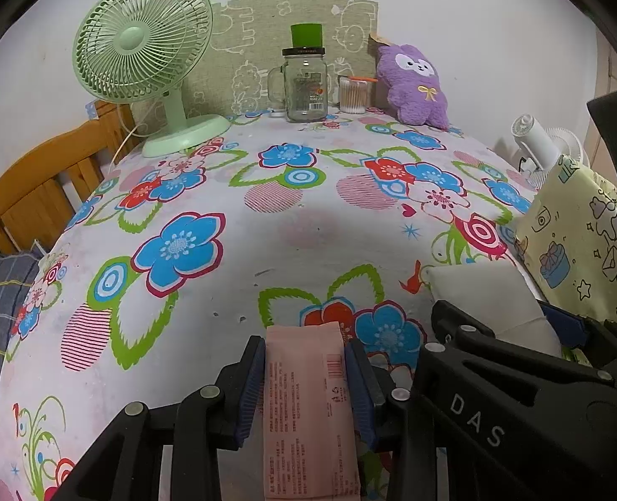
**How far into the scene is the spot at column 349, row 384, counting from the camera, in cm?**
10.1cm.

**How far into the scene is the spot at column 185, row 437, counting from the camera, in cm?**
4.9cm.

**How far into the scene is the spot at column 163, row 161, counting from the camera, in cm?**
33.7cm.

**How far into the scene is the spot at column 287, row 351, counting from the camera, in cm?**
11.6cm.

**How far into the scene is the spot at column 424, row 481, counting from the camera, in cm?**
3.6cm.

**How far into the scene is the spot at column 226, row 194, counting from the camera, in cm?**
24.4cm.

